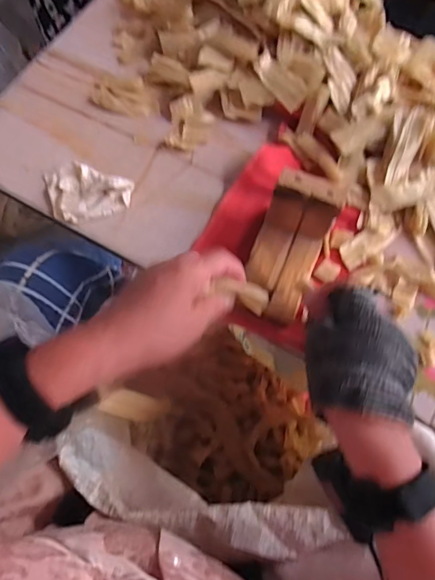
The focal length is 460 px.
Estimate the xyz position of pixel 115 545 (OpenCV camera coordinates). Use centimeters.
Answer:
(-6.9, 17.5, 31.3)

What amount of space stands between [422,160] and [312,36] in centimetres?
17.7

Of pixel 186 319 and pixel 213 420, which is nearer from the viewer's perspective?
pixel 186 319

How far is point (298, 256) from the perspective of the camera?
0.428 m

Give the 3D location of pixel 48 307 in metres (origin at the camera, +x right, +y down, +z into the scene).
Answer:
(-0.168, 0.017, 0.455)

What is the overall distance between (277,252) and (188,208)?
0.104 metres

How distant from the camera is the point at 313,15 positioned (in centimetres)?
48.9

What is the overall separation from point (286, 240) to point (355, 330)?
129 mm

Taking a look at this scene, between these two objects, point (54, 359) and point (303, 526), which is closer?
point (54, 359)

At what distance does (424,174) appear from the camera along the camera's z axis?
46.1 centimetres

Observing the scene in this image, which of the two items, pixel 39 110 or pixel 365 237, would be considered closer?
pixel 365 237

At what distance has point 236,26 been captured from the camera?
0.509 meters

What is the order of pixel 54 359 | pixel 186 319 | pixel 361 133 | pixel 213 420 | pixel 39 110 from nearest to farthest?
1. pixel 54 359
2. pixel 186 319
3. pixel 361 133
4. pixel 39 110
5. pixel 213 420

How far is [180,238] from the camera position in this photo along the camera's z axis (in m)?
0.453

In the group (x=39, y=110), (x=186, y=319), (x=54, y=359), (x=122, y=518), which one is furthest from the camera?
(x=39, y=110)

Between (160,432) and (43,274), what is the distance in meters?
0.273

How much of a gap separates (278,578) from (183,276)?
0.295m

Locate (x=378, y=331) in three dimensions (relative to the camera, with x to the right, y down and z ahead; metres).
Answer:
(0.118, 0.030, 0.335)

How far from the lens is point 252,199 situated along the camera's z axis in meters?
0.461

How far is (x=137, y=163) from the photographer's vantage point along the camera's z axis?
480mm

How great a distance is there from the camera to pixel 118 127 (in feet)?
1.625

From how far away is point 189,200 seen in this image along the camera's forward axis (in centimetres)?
46.8

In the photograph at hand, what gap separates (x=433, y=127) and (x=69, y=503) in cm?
49.5
